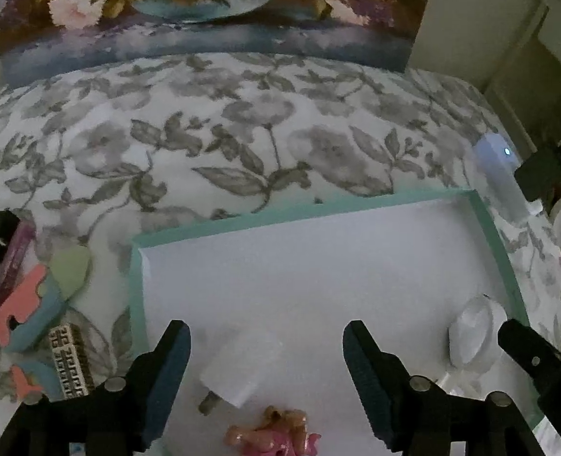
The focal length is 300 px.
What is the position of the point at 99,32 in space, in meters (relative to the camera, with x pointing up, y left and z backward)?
(0.252, 0.220, -0.261)

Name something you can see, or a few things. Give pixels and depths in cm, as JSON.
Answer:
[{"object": "white plug charger", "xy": [505, 168], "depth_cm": 27.2}, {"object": "patterned box", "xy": [70, 360], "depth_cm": 14.0}]

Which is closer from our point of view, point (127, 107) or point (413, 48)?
point (127, 107)

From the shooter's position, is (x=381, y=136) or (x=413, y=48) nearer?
(x=381, y=136)

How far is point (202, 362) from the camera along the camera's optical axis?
0.167m

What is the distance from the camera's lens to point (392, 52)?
0.337m

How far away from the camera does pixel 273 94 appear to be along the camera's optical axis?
0.955ft

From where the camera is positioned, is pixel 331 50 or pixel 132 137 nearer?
pixel 132 137

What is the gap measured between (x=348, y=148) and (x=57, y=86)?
0.366 metres

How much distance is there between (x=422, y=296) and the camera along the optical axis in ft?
0.681

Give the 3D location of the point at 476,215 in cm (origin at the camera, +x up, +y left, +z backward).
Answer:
(1.5, -18.6, -23.8)

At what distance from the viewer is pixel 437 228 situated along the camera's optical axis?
238 mm

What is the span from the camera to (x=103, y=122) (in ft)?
0.815

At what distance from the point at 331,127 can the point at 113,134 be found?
21.0cm

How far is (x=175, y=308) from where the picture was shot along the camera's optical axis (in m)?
0.179

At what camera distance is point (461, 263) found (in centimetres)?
22.6

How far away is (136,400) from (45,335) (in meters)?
0.164

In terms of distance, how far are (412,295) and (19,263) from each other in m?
0.314
